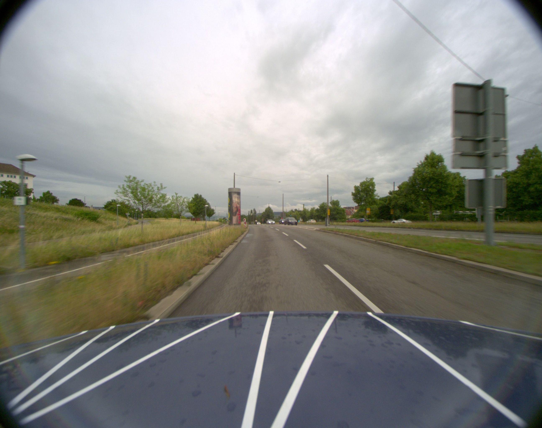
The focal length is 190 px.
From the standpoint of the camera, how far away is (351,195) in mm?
34677

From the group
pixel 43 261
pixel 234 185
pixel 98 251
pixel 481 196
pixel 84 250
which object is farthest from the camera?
pixel 234 185

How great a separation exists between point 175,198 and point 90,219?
1350 centimetres

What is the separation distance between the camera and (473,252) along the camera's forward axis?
5976mm

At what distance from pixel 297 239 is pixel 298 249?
3740mm

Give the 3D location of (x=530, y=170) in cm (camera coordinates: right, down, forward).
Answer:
(4224, -747, 3111)

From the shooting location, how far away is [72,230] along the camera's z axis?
19454 mm

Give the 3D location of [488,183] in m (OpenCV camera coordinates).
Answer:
(7.06, -1.07, 6.22)

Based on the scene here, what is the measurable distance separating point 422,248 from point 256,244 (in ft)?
25.4

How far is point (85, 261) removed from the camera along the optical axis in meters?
8.60

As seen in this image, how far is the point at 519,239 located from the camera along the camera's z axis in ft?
36.4

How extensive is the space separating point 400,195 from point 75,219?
65361 millimetres

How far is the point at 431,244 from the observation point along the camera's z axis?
7.69 m

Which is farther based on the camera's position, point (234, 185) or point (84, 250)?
point (234, 185)

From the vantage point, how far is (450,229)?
20622mm

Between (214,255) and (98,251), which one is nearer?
(214,255)

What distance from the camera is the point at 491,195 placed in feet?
20.2

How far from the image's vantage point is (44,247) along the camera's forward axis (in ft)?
29.1

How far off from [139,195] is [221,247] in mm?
12336

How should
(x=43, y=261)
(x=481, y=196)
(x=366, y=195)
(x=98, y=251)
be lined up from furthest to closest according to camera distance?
(x=366, y=195), (x=98, y=251), (x=43, y=261), (x=481, y=196)

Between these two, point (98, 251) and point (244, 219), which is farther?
point (244, 219)

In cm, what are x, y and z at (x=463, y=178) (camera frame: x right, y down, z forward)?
(3904, -766, 3891)

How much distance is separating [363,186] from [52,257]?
36.9 metres
